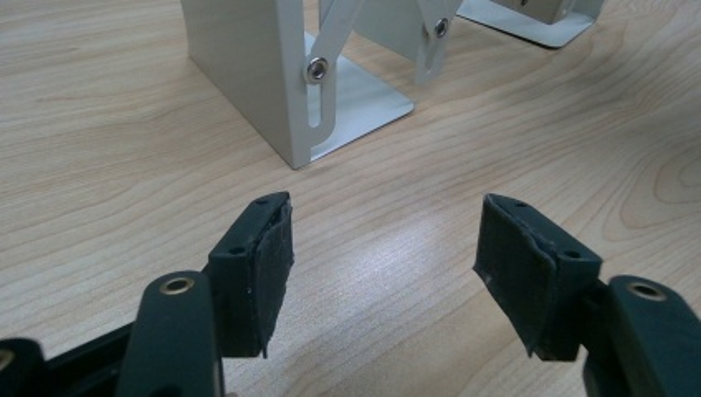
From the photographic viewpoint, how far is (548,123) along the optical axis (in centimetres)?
20.9

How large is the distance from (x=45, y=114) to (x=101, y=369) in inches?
7.79

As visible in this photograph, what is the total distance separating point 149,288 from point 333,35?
0.117 metres

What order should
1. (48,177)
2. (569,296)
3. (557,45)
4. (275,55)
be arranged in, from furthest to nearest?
1. (557,45)
2. (48,177)
3. (275,55)
4. (569,296)

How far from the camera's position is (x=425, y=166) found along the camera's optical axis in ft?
0.593

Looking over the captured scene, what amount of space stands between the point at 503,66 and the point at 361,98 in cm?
11.1

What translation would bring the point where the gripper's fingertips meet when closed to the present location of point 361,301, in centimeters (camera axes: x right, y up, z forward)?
(-0.6, -3.0, 1.8)

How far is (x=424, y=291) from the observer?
13.5 centimetres

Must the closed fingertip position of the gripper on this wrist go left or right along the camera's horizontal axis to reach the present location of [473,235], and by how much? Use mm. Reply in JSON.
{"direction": "right", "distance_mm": 43}

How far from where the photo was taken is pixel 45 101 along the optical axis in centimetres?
20.2

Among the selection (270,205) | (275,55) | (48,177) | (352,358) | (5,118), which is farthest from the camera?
(5,118)

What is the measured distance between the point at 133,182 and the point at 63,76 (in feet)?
0.380

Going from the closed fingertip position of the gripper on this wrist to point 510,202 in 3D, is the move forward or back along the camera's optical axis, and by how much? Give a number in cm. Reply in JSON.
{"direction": "back", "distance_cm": 2.2}

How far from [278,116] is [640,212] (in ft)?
0.572

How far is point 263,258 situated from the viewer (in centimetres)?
7.5

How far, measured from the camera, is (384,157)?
0.183 m

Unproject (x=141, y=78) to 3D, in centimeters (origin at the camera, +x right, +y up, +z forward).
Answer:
(-13.0, 7.5, 22.1)

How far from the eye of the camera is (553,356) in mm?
73

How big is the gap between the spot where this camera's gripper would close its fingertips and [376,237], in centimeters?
3.8

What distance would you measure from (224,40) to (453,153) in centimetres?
13.1

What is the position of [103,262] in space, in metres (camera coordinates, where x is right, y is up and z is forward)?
(-0.095, -0.024, 0.137)

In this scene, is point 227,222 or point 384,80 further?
point 384,80

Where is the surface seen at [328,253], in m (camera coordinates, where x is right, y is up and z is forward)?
(-0.009, -0.022, 0.144)

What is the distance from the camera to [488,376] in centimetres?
11.6

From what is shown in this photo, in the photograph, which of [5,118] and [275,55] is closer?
[275,55]

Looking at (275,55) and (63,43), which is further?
(63,43)

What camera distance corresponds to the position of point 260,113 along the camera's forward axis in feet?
0.590
